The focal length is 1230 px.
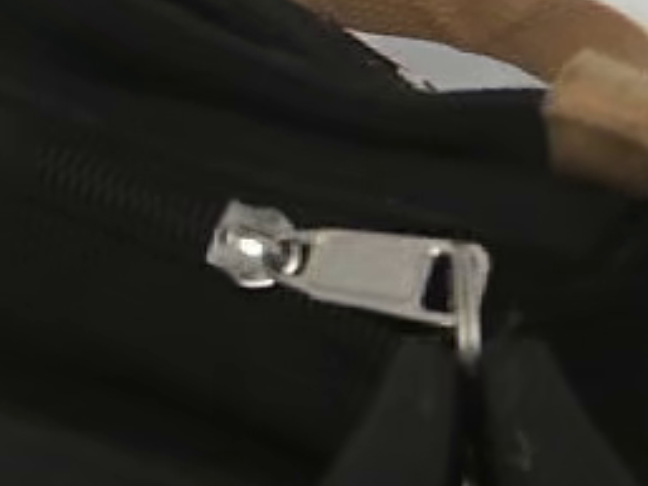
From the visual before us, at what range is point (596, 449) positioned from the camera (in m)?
0.094

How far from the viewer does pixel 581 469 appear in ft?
0.300

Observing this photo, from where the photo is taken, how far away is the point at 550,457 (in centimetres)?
9.3

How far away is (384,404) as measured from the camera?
4.06 inches

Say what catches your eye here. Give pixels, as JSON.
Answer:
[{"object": "zipper", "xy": [356, 265]}]

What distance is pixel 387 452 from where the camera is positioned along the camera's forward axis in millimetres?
95

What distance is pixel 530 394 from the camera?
0.338 feet
